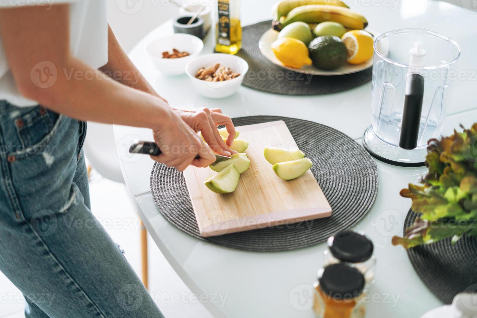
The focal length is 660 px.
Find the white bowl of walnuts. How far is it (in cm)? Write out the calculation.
Location: (216, 74)
Edges: (187, 75), (246, 72)
Size in pixels = √((246 - 187)² + (75 - 72)²) = 59 px
Real size ≈ 11.6 cm
Distance = focal length × real size / size in pixels = 660 × 11.6 / 59 = 129.8 cm
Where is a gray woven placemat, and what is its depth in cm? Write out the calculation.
Location: (328, 171)
Edges: (160, 211), (376, 173)
Size in pixels = √((376 - 160)² + (211 - 173)²) = 219 px
Real size ≈ 35.6 cm
Distance = focal length × real size / size in pixels = 660 × 35.6 / 219 = 107.3 cm
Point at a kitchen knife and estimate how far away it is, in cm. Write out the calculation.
Location: (157, 151)
Edges: (130, 147), (229, 158)
Size in pixels = √((229 - 130)² + (158 - 147)²) = 100 px
Real size ≈ 15.3 cm
Distance = focal length × real size / size in pixels = 660 × 15.3 / 100 = 101.0 cm
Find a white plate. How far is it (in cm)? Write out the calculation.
Location: (306, 68)
Edges: (258, 45), (372, 66)
Size in pixels = √((372 - 258)² + (66 - 45)²) = 116 px
Real size ≈ 23.6 cm
Distance = focal length × real size / size in pixels = 660 × 23.6 / 116 = 134.3 cm
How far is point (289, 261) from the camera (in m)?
0.97
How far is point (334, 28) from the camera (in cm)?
136.1
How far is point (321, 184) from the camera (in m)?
1.08
